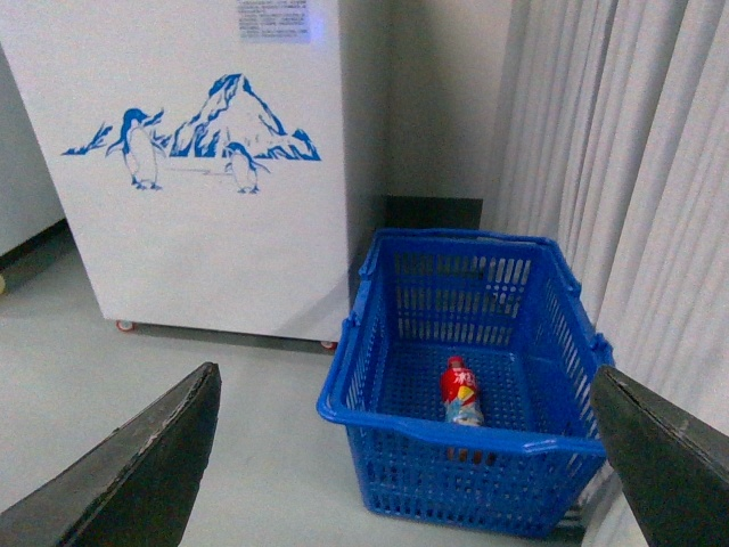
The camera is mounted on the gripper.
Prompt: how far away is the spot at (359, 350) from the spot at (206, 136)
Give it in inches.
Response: About 15.3 in apart.

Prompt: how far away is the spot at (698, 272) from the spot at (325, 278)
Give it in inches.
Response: About 20.9 in apart.

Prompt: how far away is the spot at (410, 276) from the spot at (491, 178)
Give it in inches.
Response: About 19.4 in apart.

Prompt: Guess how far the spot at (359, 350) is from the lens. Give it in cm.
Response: Around 61.2 cm.

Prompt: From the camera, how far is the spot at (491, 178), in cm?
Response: Maybe 117.6 cm.

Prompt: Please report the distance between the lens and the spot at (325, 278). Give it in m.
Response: About 0.785 m from the camera.

